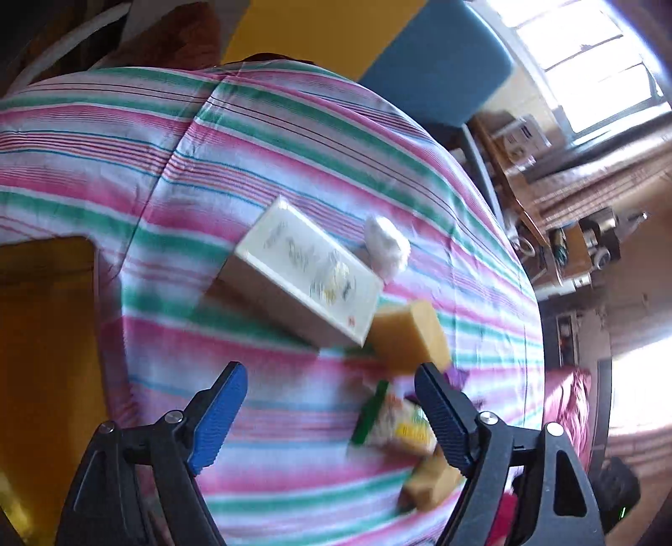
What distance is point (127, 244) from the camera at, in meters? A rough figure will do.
I'd say 0.14 meters.
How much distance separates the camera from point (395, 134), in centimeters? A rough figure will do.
26 centimeters, roughly.
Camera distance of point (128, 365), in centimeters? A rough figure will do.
About 12 centimeters.
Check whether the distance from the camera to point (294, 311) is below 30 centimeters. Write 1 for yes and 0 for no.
1
